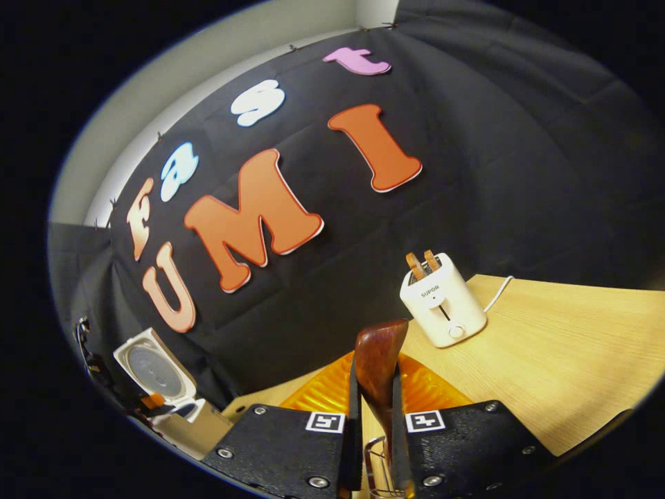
- the point at (379, 86) or the black back cloth at (515, 173) nearer to camera
- The black back cloth at (515, 173)
- Along the viewing direction, how far away is the point at (329, 182)? No need to be exact.
- Approximately 0.54 meters
- distance camera the point at (331, 172)
No need to be exact.
- Approximately 0.54 meters
- Measure the straight-line distance from the point at (404, 258) to the black back cloth at (515, 173). No need to be exact.
- Approximately 0.41 meters
- Depth to the point at (404, 258), please. No need to be exact.
- Approximately 0.56 meters
- Please tell me the depth of the point at (325, 188) as seen from the camera. No need to be exact.
- Approximately 0.54 meters
